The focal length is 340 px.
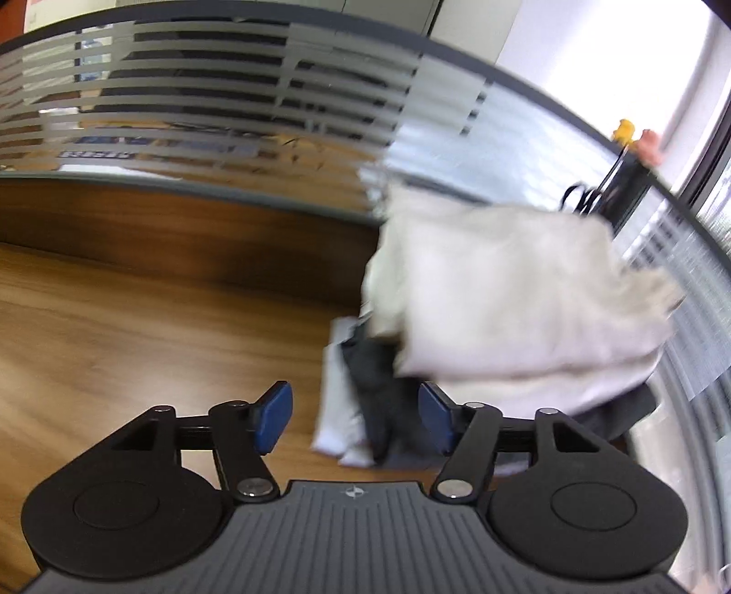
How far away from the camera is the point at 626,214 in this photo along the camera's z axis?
304mm

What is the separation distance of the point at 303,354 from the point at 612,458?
0.337 meters

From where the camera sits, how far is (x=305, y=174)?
0.320m

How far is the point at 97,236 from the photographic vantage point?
30.1 cm

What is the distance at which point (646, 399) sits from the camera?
206mm

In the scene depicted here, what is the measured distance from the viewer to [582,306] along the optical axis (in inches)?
7.71

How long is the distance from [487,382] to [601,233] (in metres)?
0.198

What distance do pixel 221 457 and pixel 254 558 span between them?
0.100 feet

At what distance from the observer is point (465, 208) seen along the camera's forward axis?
10.10 inches

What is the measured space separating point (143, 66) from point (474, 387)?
0.403 meters

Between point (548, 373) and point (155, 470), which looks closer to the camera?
point (155, 470)

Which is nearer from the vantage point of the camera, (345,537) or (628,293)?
(345,537)

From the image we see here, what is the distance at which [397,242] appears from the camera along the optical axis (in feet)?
0.692

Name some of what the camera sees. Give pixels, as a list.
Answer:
- striped frosted glass partition (228,105)

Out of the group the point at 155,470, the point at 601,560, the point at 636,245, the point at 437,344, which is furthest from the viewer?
the point at 636,245

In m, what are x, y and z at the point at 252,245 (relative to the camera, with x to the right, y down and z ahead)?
(-0.125, -0.075, 0.344)

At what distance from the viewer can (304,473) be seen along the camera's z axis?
28.4 centimetres

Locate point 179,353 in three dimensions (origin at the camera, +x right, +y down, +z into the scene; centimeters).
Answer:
(-20.2, 4.1, 31.9)
